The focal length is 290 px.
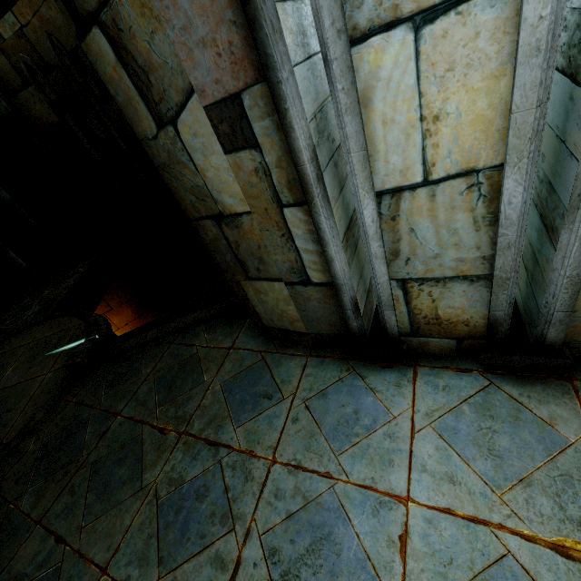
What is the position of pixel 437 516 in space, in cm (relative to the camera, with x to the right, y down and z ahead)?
(82, 127, 163)

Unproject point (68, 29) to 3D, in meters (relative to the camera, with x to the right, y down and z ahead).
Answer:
(-3.35, -3.94, 4.39)

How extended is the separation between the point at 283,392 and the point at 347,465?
0.79 meters

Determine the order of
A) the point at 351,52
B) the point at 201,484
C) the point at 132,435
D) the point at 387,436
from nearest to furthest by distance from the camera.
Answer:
the point at 351,52
the point at 387,436
the point at 201,484
the point at 132,435

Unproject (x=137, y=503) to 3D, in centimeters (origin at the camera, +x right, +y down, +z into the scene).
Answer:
(-119, 166, 227)

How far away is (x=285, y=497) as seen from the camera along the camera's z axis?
195cm

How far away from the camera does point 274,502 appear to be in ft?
6.40

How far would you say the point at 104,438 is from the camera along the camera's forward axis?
113 inches

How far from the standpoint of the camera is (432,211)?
5.09ft

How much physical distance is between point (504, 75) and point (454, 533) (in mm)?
2167

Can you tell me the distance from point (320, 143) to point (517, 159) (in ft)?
3.00

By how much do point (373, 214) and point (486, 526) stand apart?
5.80 feet

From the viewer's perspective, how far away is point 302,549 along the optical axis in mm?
1718

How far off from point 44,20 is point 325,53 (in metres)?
6.06

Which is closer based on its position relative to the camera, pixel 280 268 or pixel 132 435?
pixel 280 268

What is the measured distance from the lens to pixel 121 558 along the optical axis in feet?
6.61

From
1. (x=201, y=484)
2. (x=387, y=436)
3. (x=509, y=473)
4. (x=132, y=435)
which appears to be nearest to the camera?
(x=509, y=473)

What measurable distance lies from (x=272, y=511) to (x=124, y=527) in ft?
3.88

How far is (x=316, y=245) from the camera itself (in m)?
1.96

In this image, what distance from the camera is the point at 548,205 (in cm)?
158

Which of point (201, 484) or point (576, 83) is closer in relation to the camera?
point (576, 83)

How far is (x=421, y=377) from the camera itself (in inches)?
88.5
